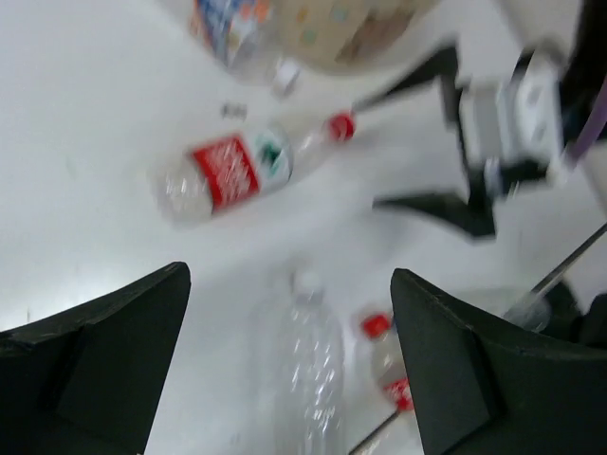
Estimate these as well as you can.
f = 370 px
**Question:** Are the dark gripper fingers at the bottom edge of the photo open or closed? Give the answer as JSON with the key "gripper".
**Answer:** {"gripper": "open"}

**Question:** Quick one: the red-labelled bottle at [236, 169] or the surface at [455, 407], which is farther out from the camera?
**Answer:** The red-labelled bottle at [236, 169] is the more distant one.

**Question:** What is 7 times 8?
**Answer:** It's 56.

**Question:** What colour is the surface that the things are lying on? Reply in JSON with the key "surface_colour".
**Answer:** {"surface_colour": "white"}

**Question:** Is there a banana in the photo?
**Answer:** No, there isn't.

